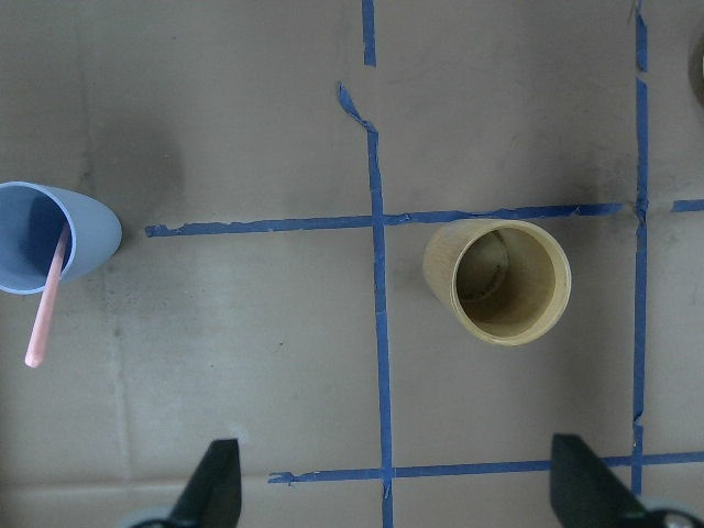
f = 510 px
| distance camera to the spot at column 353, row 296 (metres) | 0.464 |
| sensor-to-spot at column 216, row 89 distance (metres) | 0.445 |
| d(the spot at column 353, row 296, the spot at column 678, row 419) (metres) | 0.328 |
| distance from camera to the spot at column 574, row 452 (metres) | 0.131 |
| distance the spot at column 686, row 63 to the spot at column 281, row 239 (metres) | 0.390 |
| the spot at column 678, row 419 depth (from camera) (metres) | 0.478 |
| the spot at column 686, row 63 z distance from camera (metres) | 0.443 |
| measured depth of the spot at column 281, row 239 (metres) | 0.459 |
